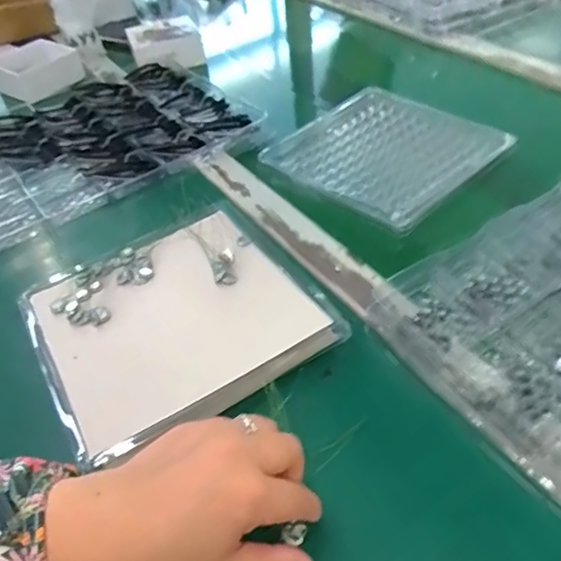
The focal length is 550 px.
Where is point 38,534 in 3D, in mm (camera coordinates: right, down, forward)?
(-113, 118, 256)

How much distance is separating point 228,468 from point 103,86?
27.65 inches

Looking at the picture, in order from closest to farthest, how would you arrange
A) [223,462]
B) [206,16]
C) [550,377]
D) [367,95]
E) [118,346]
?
[223,462], [550,377], [118,346], [367,95], [206,16]

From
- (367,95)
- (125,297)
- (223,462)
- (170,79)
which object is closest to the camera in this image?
(223,462)

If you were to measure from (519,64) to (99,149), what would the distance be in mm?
584

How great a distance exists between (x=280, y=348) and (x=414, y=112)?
0.43m

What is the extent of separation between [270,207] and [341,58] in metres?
1.40

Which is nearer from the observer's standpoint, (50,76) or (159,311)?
(159,311)

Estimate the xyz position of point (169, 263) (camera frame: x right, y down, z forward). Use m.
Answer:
(-0.098, -0.015, 0.488)

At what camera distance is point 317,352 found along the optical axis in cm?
40.8

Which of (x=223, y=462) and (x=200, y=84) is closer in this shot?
(x=223, y=462)

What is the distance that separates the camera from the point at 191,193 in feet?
1.86

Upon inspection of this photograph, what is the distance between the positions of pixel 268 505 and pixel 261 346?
14.5 cm

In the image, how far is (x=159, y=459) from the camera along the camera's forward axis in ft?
0.92

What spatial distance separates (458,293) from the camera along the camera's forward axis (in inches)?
16.85

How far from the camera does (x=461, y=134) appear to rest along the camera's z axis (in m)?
0.65

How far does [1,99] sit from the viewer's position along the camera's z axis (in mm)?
886

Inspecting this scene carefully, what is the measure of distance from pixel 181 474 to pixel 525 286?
0.30m

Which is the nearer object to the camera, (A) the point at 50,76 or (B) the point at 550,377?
(B) the point at 550,377

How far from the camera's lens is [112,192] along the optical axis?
0.61 metres

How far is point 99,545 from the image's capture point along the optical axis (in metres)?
0.25

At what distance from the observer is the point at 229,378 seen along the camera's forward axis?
38.3 centimetres

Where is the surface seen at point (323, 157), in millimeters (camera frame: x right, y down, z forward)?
(50, -144, 644)
